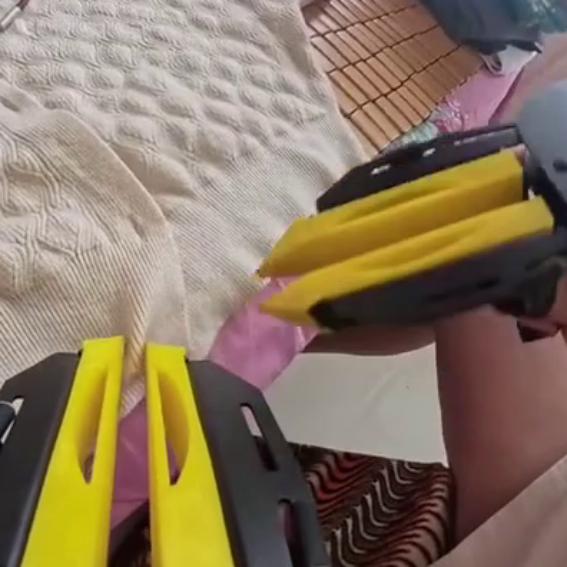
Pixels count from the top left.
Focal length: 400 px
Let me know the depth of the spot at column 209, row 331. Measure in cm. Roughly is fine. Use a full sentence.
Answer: In this image, the depth of the spot at column 209, row 331 is roughly 20 cm.
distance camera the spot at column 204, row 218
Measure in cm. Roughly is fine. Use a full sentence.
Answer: The distance from the camera to the spot at column 204, row 218 is 21 cm.
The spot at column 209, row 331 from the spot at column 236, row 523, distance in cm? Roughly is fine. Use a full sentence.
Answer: The segment joining the spot at column 209, row 331 and the spot at column 236, row 523 has a length of 14 cm.
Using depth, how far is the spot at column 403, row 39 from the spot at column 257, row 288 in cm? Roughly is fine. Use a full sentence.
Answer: Measured in 3D, the distance from the spot at column 403, row 39 to the spot at column 257, row 288 is 39 cm.
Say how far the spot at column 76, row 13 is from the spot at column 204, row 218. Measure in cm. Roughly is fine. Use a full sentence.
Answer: The actual distance between the spot at column 76, row 13 and the spot at column 204, row 218 is close to 19 cm.
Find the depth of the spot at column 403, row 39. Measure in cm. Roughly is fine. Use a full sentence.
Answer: The camera is separated from the spot at column 403, row 39 by 43 cm.
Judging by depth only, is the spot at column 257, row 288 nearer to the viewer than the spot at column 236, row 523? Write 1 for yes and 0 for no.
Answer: 0
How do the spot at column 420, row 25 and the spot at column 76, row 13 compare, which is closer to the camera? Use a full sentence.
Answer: In this photo, of the spot at column 420, row 25 and the spot at column 76, row 13, the one closer to the camera is the spot at column 76, row 13.
